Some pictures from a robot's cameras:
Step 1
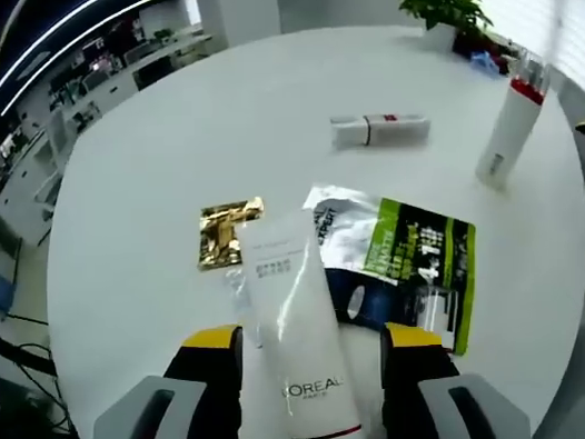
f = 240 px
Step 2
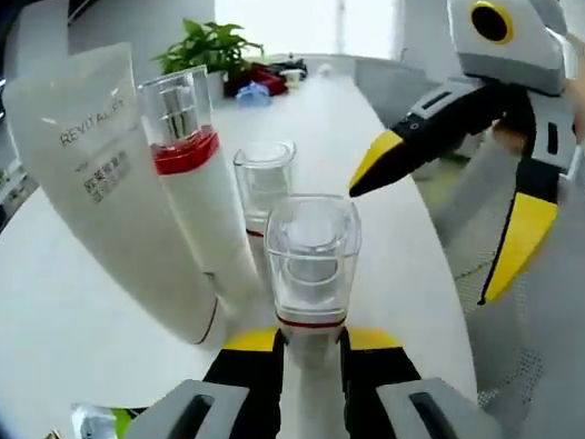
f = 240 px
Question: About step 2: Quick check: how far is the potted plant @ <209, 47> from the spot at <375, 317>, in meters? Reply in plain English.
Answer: Estimated: 0.941 meters.

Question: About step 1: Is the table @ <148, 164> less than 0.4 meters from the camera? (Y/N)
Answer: Y.

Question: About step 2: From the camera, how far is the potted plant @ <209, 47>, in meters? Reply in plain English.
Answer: The potted plant @ <209, 47> sits about 0.659 meters away.

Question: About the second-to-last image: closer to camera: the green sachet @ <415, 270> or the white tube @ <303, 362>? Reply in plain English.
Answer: The white tube is closer.

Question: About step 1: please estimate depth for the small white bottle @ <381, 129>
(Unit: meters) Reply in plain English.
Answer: The depth is 0.236 meters.

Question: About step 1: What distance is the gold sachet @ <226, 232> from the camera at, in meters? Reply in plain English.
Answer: 0.205 meters from the camera.

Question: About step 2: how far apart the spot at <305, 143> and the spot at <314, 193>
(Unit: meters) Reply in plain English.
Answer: Just about 0.170 meters.

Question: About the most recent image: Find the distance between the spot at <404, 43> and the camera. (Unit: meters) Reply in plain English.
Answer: The spot at <404, 43> sits about 1.476 meters away.

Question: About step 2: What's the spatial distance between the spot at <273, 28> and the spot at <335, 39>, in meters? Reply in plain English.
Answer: Roughly 0.556 meters in a straight line.

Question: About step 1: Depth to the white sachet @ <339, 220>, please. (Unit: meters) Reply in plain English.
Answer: Estimated at 0.194 meters.

